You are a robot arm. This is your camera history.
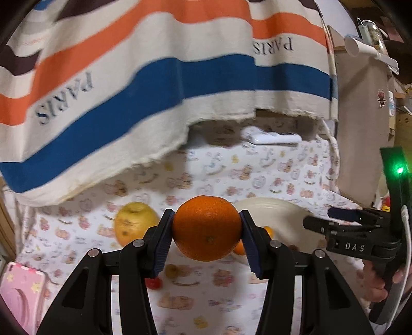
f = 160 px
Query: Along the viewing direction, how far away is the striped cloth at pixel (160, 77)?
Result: 153 millimetres
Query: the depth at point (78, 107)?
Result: 169 millimetres
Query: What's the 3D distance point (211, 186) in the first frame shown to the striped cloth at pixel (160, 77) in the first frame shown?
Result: 236 millimetres
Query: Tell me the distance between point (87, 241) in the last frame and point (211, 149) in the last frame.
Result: 331 millimetres
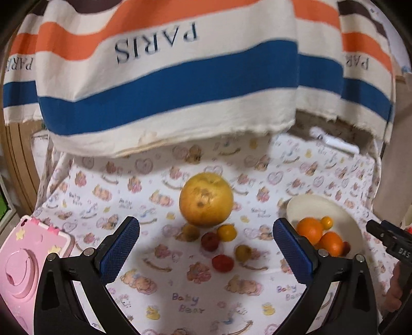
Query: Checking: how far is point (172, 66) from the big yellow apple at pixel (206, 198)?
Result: 188 millimetres
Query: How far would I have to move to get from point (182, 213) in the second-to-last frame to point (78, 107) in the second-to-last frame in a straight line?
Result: 231 millimetres
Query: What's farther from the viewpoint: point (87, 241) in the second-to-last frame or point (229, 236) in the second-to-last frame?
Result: point (87, 241) in the second-to-last frame
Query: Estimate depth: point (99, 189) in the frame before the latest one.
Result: 265 millimetres
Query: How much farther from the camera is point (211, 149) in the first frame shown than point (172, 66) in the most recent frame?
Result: 132 millimetres
